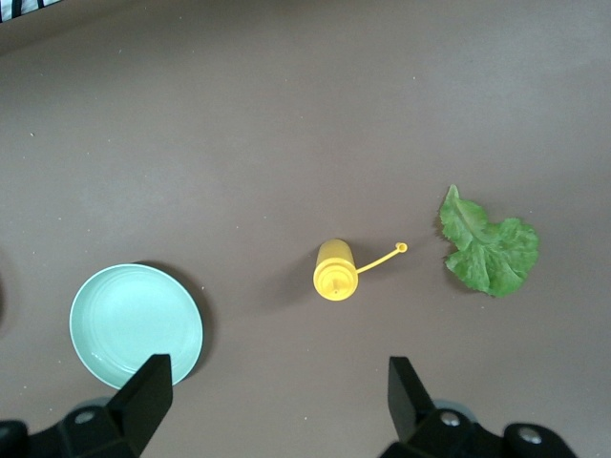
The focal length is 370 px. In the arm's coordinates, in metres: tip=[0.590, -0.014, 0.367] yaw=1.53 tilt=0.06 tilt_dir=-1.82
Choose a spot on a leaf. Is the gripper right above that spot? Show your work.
Leaf: at (495, 257)
Spot straight below the gripper: (314, 245)
Offset right in the image ≈ 0.252 m
Offset up in the image ≈ -0.015 m
Image right, in the arm's axes = (cos(yaw), sin(yaw)) = (cos(1.53), sin(1.53)) = (0.041, 0.999)
Image up, in the arm's axes = (-sin(yaw), cos(yaw)) = (-0.999, 0.041)
Move = offset right * image right + offset up * image up = 0.252 * (0.041, 0.999) + (-0.015) * (-0.999, 0.041) = (0.025, 0.251) m
Goal = tip + move = (0.590, -0.014) + (0.025, 0.251) = (0.615, 0.237) m
Length of the move = sqrt(0.025^2 + 0.251^2) = 0.252 m
Lined up (within 0.02 m)? 0.252 >= 0.02, so no
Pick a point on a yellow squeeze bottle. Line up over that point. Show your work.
Yellow squeeze bottle: at (336, 274)
Spot straight below the gripper: (314, 245)
Offset right in the image ≈ 0.028 m
Offset up in the image ≈ -0.008 m
Image right, in the arm's axes = (cos(yaw), sin(yaw)) = (cos(1.53), sin(1.53)) = (0.041, 0.999)
Image up, in the arm's axes = (-sin(yaw), cos(yaw)) = (-0.999, 0.041)
Move = offset right * image right + offset up * image up = 0.028 * (0.041, 0.999) + (-0.008) * (-0.999, 0.041) = (0.009, 0.028) m
Goal = tip + move = (0.590, -0.014) + (0.009, 0.028) = (0.599, 0.014) m
Length of the move = sqrt(0.009^2 + 0.028^2) = 0.029 m
Lined up before moving (within 0.02 m)? 0.029 >= 0.02, so no
